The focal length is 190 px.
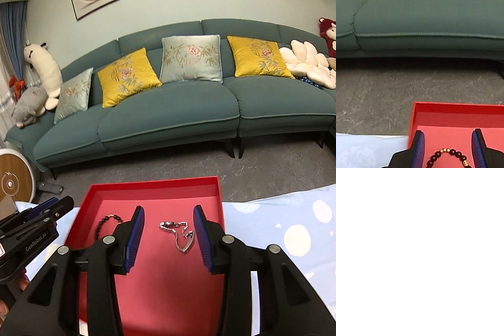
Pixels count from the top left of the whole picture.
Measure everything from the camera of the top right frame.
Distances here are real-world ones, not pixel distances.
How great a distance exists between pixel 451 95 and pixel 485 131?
1.957ft

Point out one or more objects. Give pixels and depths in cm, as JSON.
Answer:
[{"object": "teal sofa", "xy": [441, 21], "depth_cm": 64.6}]

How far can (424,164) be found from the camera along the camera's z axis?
0.222m

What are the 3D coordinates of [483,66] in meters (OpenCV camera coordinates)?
(0.343, -0.098, 0.995)

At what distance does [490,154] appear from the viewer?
8.6 cm

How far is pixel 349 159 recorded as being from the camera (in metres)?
0.228

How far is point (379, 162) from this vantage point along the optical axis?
0.226 metres

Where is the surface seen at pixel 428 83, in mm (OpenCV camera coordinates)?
(42, -2, 911)

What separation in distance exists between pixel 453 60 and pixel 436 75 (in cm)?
16.7

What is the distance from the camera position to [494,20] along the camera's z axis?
637mm

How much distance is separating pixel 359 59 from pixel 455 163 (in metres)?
0.970

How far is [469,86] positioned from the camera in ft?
2.908

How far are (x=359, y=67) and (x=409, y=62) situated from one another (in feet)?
0.924

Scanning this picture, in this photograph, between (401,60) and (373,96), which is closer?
(373,96)

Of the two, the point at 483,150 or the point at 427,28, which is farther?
the point at 427,28

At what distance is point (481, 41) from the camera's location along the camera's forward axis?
663 mm

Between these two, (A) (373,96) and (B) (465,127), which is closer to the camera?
(B) (465,127)

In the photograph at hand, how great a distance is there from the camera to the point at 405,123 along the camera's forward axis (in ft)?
2.454
